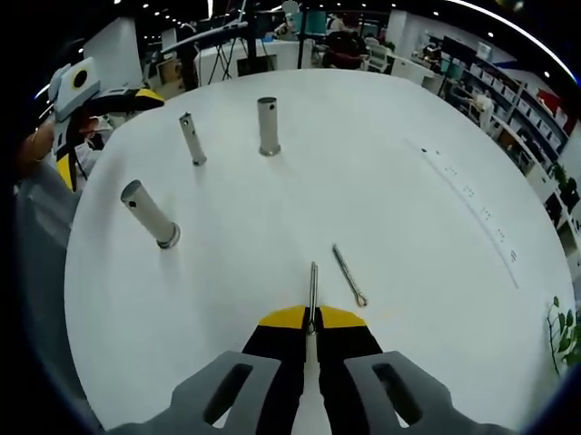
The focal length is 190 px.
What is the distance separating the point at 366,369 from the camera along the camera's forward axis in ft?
0.148

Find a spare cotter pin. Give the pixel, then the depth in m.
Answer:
(348, 275), 0.135 m

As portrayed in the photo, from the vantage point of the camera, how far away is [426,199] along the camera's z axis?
0.608 ft

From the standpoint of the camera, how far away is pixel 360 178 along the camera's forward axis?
0.194 m

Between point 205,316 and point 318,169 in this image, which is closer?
point 205,316

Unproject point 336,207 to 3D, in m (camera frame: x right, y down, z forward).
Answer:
(0.030, -0.012, 0.170)

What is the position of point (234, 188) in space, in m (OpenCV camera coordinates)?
(-0.066, -0.031, 0.176)

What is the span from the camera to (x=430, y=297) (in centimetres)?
12.6

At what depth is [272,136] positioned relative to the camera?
18.8 centimetres

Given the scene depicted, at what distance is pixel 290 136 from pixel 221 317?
216mm

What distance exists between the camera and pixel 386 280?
0.135m

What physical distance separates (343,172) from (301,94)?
241 millimetres

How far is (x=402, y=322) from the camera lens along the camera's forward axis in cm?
11.6

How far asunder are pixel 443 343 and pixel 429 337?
1.9 centimetres

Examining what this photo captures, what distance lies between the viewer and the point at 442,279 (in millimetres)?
135

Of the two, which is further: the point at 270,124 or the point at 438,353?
the point at 270,124

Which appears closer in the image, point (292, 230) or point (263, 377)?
point (263, 377)

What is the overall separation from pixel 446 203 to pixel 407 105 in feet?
1.087
